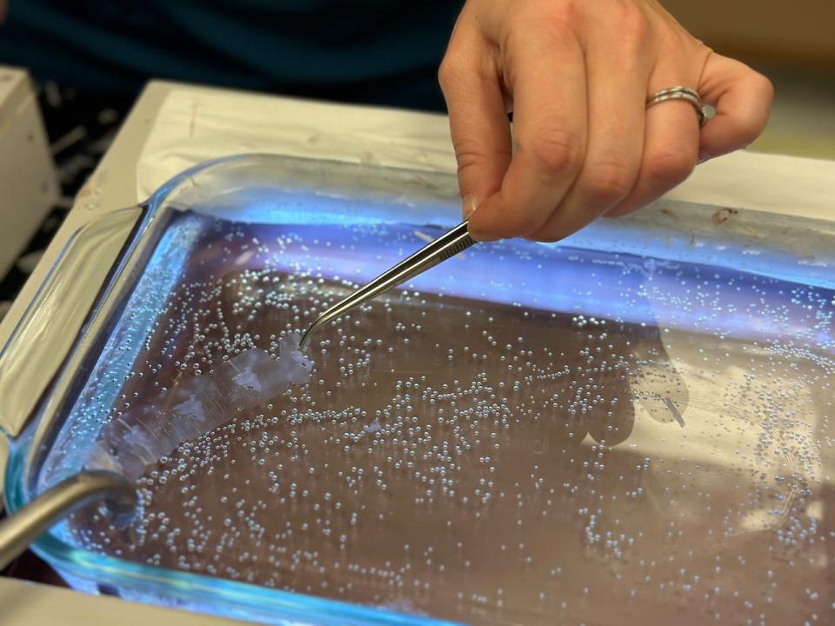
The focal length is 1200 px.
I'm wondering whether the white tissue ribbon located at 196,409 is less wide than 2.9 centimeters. yes
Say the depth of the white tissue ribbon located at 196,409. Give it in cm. 36.9
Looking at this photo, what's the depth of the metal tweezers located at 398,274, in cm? 37.2
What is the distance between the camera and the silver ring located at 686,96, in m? 0.334
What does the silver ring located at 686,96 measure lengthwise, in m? 0.018
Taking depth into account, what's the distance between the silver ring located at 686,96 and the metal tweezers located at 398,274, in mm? 102
